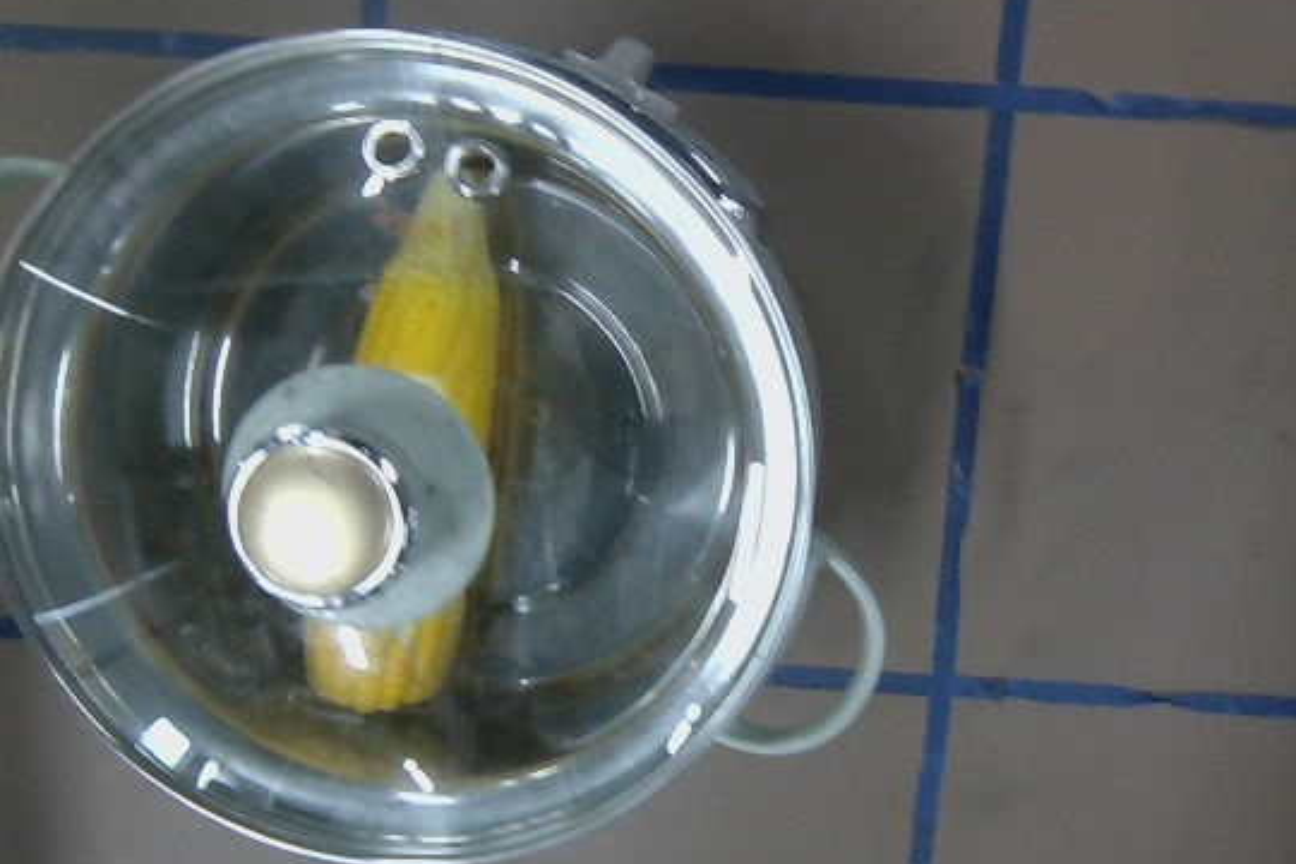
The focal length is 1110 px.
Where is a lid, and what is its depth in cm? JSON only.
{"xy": [598, 426], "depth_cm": 41.5}
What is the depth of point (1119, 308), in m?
0.444
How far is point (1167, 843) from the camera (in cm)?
48.7
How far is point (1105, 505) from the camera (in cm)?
46.0
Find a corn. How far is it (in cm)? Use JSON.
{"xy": [430, 306], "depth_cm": 36.3}
